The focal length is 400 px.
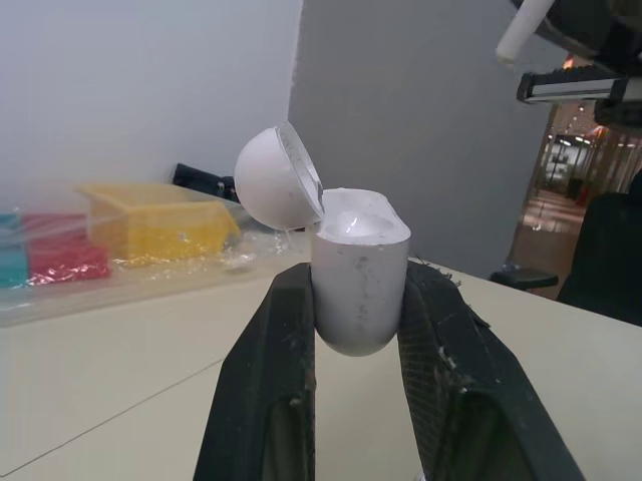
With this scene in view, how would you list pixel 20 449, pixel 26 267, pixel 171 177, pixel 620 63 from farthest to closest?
pixel 171 177
pixel 26 267
pixel 20 449
pixel 620 63

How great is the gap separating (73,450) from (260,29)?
0.833 metres

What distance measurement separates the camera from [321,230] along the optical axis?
0.265 ft

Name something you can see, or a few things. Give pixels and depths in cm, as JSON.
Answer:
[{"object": "open case", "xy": [359, 271], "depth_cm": 7.7}]

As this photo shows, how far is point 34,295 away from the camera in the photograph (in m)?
0.351

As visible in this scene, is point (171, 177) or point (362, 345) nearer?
point (362, 345)

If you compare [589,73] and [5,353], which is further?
[5,353]

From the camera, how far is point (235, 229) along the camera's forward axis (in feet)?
1.841

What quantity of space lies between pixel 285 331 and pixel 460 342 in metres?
0.030

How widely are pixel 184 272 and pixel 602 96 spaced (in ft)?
1.349

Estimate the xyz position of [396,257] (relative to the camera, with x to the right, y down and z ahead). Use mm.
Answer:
(15, 3, 78)

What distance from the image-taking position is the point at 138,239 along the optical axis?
1.481ft

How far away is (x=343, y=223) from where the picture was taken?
0.262 ft

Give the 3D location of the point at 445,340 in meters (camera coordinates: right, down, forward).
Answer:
(0.020, 0.016, 0.065)

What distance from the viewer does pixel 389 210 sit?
3.42 inches

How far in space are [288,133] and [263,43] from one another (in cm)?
86.8

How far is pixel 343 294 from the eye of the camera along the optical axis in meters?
0.079

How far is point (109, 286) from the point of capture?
398 mm
